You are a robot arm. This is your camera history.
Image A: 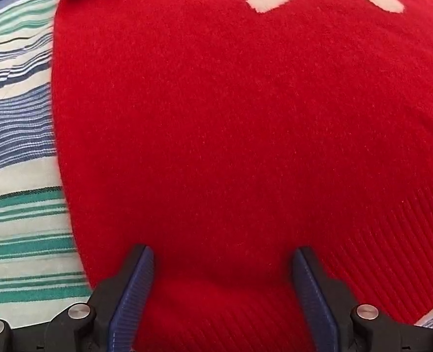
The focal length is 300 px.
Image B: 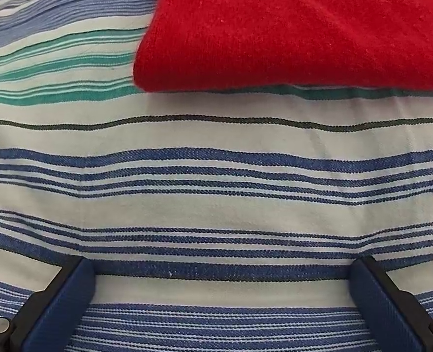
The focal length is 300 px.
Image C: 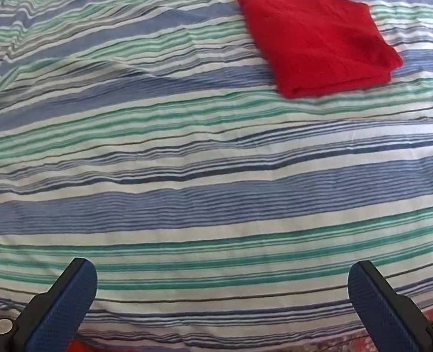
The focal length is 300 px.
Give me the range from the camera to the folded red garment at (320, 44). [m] 0.417 m.
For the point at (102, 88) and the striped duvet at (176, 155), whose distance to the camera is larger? The point at (102, 88).
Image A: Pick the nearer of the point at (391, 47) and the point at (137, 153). The point at (137, 153).
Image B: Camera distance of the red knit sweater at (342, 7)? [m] 0.110 m.
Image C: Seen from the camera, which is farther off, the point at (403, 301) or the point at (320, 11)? The point at (320, 11).
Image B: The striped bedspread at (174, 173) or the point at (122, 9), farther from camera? The point at (122, 9).
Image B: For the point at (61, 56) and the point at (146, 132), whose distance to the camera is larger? The point at (61, 56).
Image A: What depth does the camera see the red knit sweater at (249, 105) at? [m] 0.121 m.
